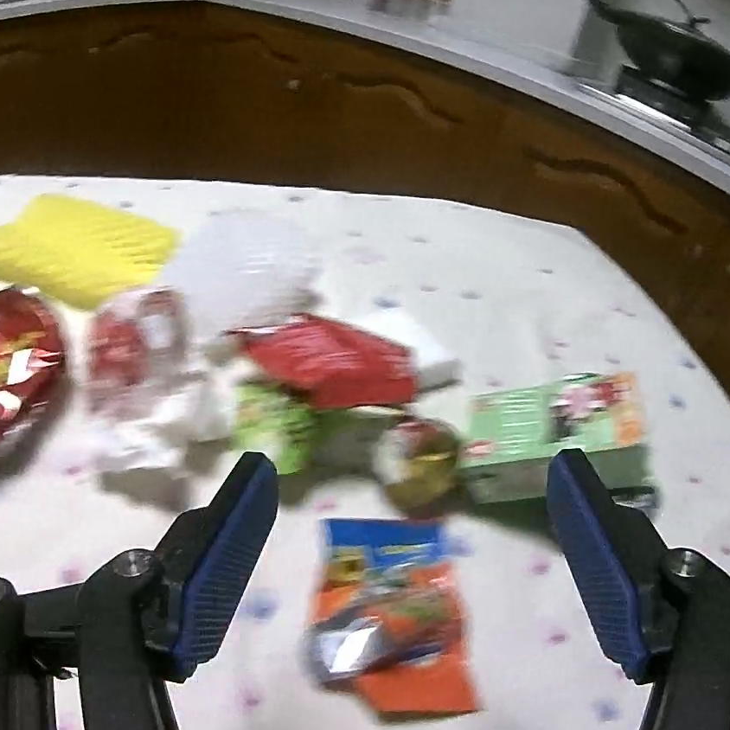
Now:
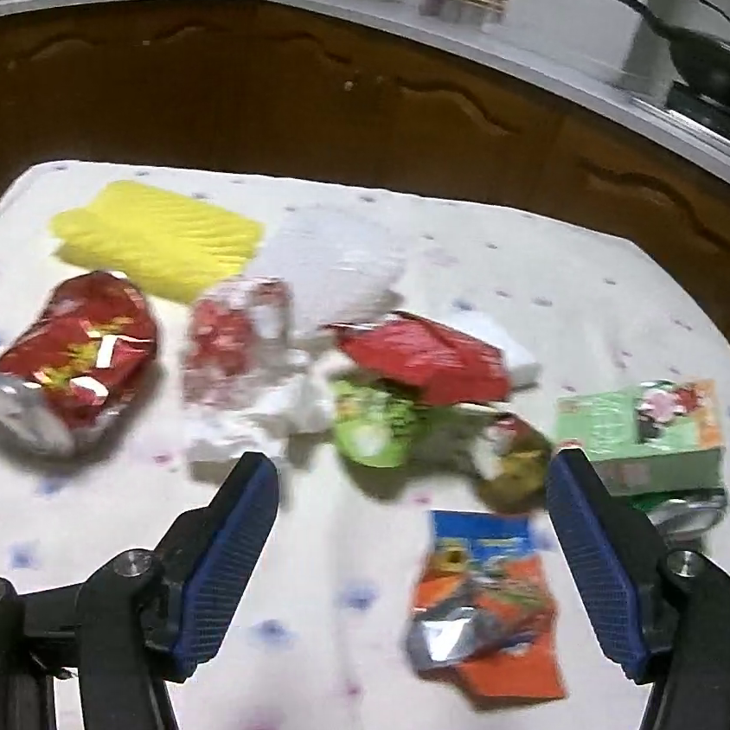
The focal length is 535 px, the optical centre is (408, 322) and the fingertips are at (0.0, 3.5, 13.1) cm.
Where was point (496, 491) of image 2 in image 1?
[401, 496]
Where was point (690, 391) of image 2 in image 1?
[610, 384]
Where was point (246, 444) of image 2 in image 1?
[141, 454]
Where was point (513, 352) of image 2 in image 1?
[427, 350]
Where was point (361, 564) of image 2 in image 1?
[263, 573]
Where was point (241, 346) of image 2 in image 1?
[134, 356]
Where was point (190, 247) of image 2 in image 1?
[109, 258]
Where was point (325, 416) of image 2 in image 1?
[226, 423]
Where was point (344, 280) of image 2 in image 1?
[254, 284]
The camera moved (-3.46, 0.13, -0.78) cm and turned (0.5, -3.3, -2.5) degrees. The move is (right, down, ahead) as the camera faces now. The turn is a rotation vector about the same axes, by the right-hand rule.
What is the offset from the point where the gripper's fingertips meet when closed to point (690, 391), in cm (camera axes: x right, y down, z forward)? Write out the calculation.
In image 1: (610, 384)
Lens distortion: too large to triangulate
Depth ≈ 24.5 cm
Right of the camera ≈ 14.5 cm
Down from the camera ≈ 3.5 cm
Offset = (right, down, depth) − fingertips = (14.5, 3.5, 24.5) − (0.0, 3.5, 13.1) = (14.5, 0.0, 11.4) cm
Between the fingers? no
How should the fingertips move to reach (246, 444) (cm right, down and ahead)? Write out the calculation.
In image 1: (141, 454)
Lens distortion: too large to triangulate
Depth ≈ 21.5 cm
Right of the camera ≈ -6.9 cm
Down from the camera ≈ 5.2 cm
Offset = (right, down, depth) − fingertips = (-6.9, 5.2, 21.5) − (0.0, 3.5, 13.1) = (-6.9, 1.7, 8.4) cm
Between the fingers? no
